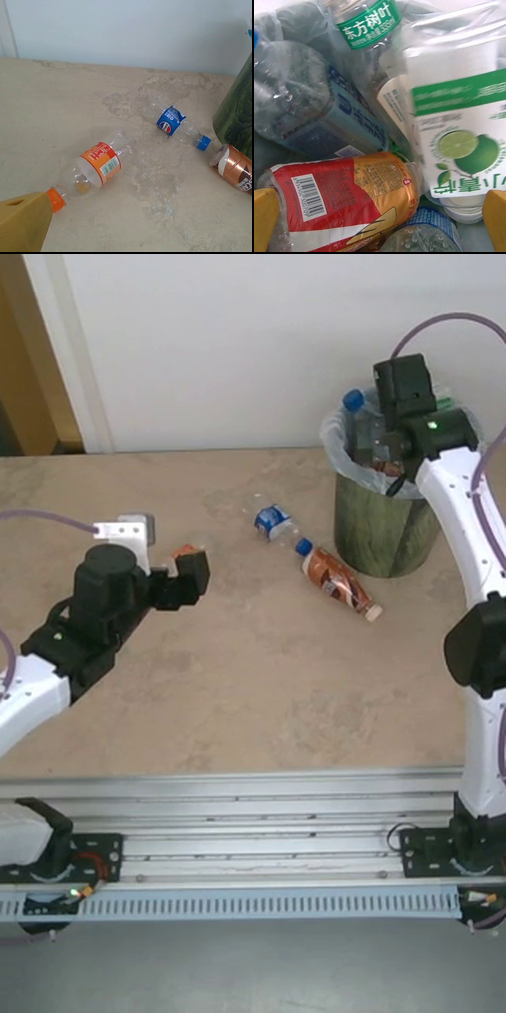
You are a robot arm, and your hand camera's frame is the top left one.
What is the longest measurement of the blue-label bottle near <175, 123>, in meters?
0.162

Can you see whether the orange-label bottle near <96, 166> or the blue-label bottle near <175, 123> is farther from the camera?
blue-label bottle

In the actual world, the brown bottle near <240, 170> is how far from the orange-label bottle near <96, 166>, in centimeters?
24.9

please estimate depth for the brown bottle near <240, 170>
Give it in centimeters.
36.2

